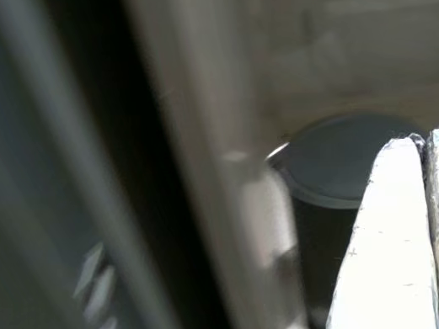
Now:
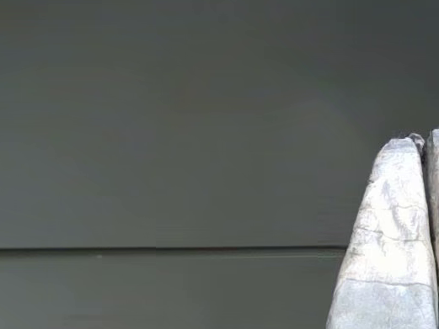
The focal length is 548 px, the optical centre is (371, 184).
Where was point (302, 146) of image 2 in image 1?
out of view
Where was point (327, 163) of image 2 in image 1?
out of view
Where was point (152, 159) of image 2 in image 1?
out of view
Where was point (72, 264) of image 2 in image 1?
out of view
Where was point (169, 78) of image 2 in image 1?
out of view
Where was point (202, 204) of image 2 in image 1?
out of view
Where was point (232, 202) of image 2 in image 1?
out of view
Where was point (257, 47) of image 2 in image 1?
out of view
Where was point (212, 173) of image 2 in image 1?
out of view
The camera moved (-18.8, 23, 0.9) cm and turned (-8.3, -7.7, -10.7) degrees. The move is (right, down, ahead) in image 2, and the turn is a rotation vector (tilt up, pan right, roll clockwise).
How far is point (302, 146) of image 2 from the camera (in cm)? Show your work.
Match in image 1: out of view, so can't triangulate
Depth ~ 37.9 cm
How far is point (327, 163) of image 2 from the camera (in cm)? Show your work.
Match in image 1: out of view, so can't triangulate
Depth ~ 39.2 cm
